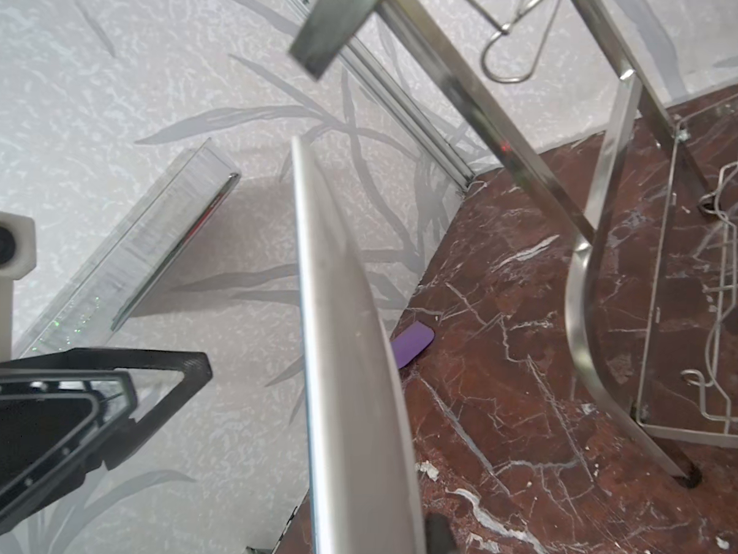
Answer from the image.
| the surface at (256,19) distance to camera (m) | 0.683 |
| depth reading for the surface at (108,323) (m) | 0.542 |
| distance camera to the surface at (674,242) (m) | 0.366 |
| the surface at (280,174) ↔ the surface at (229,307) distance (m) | 0.217 |
